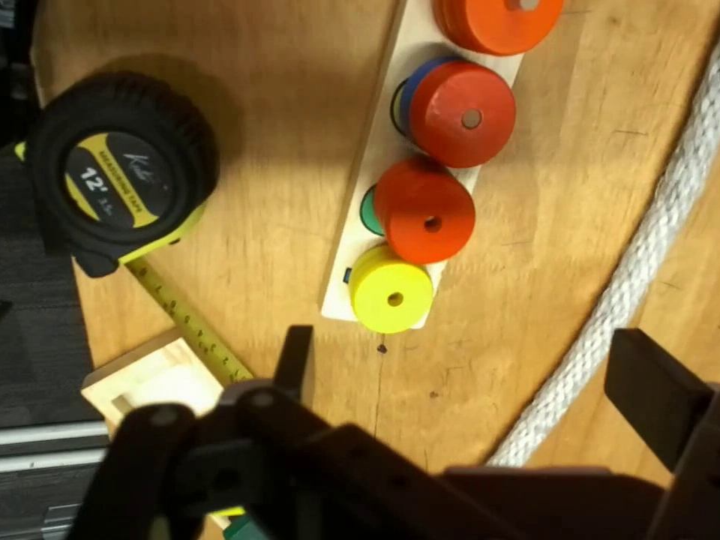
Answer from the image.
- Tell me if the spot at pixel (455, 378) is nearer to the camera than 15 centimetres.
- no
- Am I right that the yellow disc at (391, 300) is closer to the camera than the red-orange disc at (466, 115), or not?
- no
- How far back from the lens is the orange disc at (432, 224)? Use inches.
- Approximately 8.8 inches.
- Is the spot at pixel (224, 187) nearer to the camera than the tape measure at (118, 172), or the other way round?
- The tape measure at (118, 172), by the look of it.
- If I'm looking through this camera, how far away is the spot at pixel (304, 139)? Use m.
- Estimated at 0.232 metres.
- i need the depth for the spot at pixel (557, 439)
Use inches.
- The spot at pixel (557, 439) sits about 14.0 inches away.
